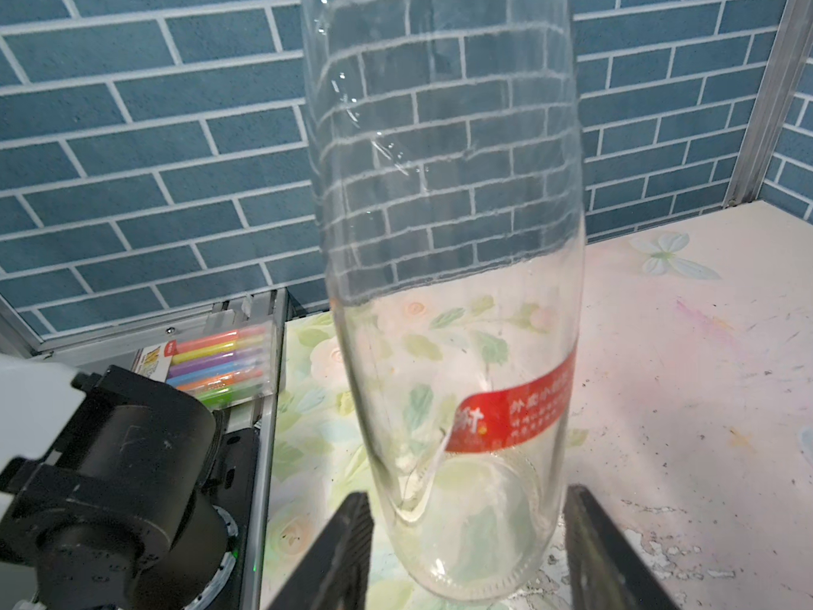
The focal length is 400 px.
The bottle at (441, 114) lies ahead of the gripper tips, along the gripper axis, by 2 centimetres.
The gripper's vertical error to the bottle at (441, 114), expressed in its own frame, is 8 centimetres up.
